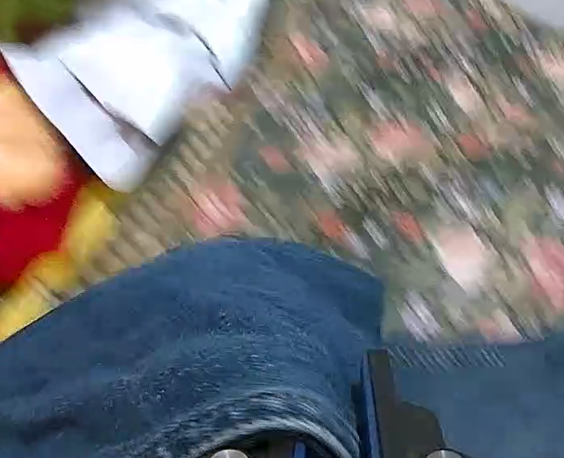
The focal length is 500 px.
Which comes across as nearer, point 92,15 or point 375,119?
point 375,119

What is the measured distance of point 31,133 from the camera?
417 mm

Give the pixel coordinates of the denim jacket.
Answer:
(175, 352)

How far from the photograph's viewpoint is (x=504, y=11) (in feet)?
2.134

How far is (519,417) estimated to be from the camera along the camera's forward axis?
0.254 m

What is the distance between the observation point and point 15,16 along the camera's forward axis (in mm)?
1159

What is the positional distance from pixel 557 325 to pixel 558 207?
105mm

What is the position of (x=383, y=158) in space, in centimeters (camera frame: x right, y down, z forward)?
(9.0, -6.4, 44.1)

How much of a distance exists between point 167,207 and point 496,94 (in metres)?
0.426

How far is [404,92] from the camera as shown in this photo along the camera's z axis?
534mm

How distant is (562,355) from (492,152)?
23.2 cm

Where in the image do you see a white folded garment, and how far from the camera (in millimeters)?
[142,67], 519 millimeters

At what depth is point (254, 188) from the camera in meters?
0.396

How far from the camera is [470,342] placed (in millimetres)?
315

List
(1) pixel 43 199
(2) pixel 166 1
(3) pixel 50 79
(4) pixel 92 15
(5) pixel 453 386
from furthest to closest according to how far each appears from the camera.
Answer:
1. (4) pixel 92 15
2. (2) pixel 166 1
3. (3) pixel 50 79
4. (1) pixel 43 199
5. (5) pixel 453 386

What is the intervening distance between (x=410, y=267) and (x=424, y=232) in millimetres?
34

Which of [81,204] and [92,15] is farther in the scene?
[92,15]

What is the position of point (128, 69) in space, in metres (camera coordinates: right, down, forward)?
(-0.171, -0.174, 0.512)

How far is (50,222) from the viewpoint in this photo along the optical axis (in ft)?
1.329
